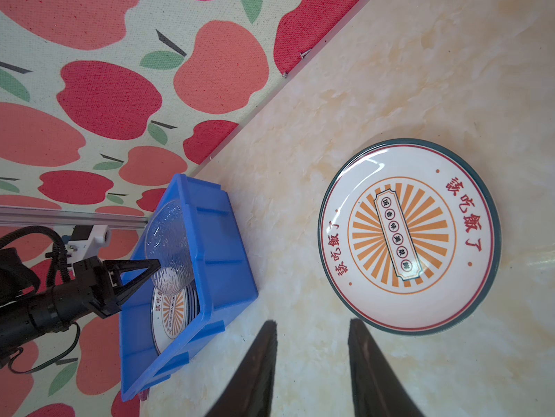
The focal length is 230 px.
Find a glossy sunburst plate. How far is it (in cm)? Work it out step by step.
Location: (408, 229)
Endpoints: (318, 236), (500, 236)
Apparent size = 500 − 318 = 182 px
True size ≈ 17.7 cm
Depth = focal length × true size / apparent size = 230 × 17.7 / 182 = 22.4 cm
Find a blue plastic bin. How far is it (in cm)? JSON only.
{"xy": [225, 285], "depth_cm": 34.3}
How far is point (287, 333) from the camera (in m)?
0.33
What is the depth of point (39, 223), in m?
0.65
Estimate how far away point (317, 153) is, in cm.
33.6
